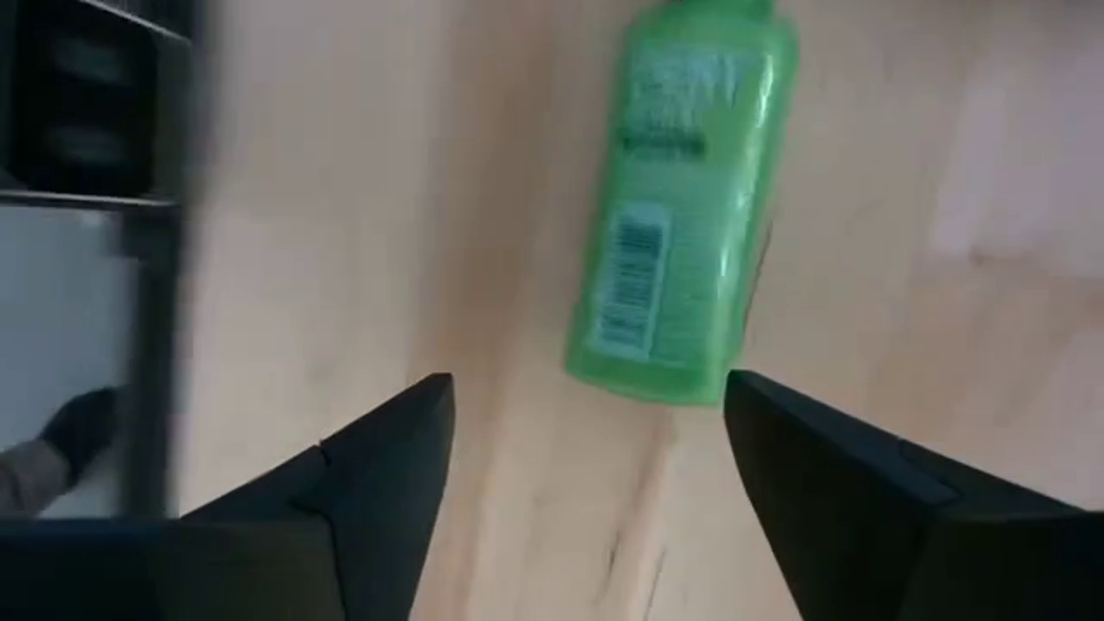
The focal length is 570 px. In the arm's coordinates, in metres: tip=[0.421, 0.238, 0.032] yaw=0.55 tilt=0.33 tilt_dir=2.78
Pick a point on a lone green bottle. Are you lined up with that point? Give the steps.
Lone green bottle: at (685, 192)
Spot straight below the gripper: (609, 390)
Error right in the image ≈ 0.015 m
Error up in the image ≈ 0.041 m
Image right, in the arm's axes = (cos(yaw), sin(yaw)) = (cos(0.55), sin(0.55)) = (0.853, 0.523)
Image up, in the arm's axes = (-sin(yaw), cos(yaw)) = (-0.523, 0.853)
Move = error right × image right + error up × image up = 0.015 × (0.853, 0.523) + 0.041 × (-0.523, 0.853) = (-0.009, 0.043) m
New position = tip + move = (0.421, 0.238) + (-0.009, 0.043) = (0.412, 0.281) m
Length of the move = √((-0.009)² + 0.043²) = 0.044 m
Lined up (within 0.02 m)? 0.044 ≥ 0.02, so no
